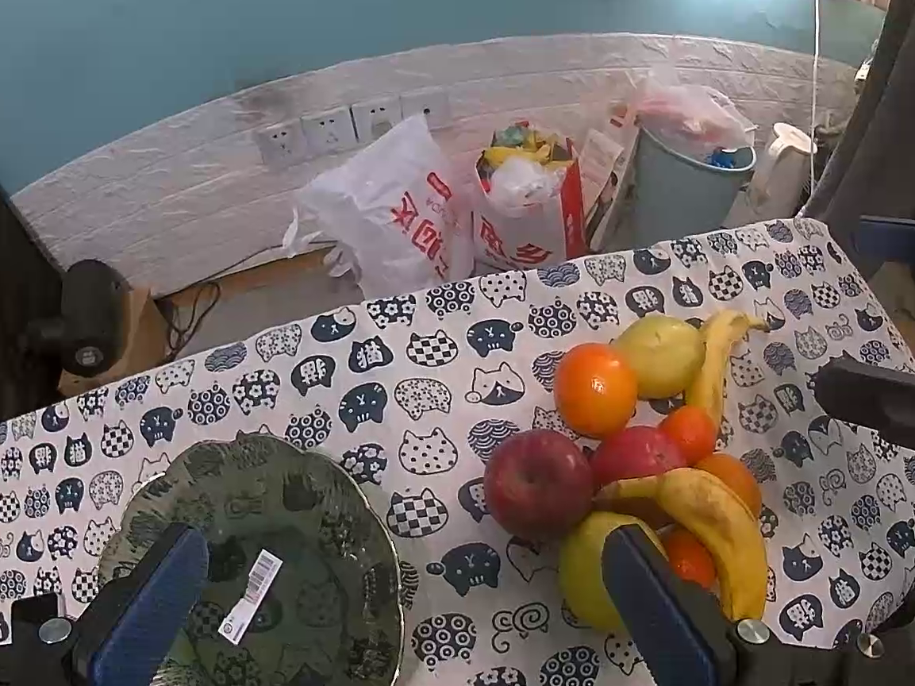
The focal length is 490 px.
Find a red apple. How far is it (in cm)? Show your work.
Position in the image: (538, 480)
Opposite edges: (485, 493), (592, 476)
Size in the image = sqrt((592 - 485)^2 + (493 - 476)^2) = 108 px
True size ≈ 6.6 cm
Depth = focal length * true size / size in the image = 490 * 6.6 / 108 = 29.9 cm
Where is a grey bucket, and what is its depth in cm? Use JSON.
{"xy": [679, 194], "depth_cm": 72.9}
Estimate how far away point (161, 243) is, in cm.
86.5
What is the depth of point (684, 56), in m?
0.69
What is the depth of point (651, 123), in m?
0.69
